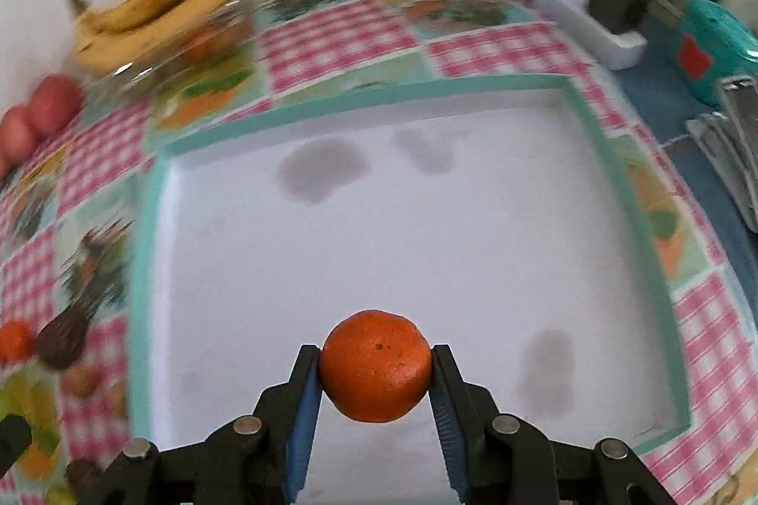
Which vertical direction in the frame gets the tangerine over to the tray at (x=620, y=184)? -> up
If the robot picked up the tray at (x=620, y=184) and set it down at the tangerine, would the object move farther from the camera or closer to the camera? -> closer
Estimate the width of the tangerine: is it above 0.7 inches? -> yes
